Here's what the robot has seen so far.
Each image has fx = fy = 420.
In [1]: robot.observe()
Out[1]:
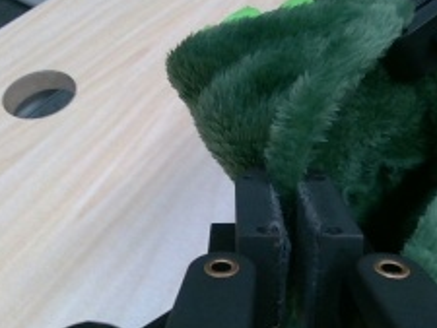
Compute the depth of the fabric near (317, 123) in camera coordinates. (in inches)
3.8in

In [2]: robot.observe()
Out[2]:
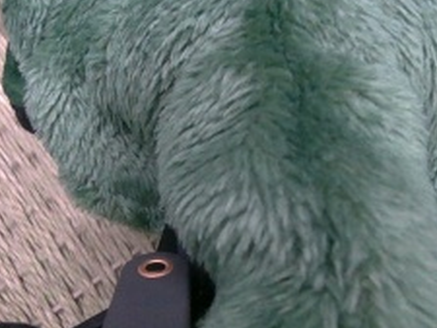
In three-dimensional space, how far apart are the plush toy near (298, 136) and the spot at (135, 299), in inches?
1.5in

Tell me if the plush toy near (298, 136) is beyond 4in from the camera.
No

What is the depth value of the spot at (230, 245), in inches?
2.7in

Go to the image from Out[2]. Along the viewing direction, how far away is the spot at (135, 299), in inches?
2.8in

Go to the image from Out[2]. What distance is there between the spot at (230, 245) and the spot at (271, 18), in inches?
1.6in

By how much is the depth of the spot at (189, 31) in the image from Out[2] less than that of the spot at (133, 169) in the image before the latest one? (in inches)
7.2in

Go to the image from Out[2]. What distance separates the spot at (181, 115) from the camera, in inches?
3.1in

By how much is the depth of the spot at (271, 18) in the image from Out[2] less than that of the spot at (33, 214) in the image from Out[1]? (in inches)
6.6in

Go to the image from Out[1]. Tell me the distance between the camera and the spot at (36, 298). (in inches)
8.4in

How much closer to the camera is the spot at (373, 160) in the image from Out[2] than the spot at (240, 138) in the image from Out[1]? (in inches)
1.8in

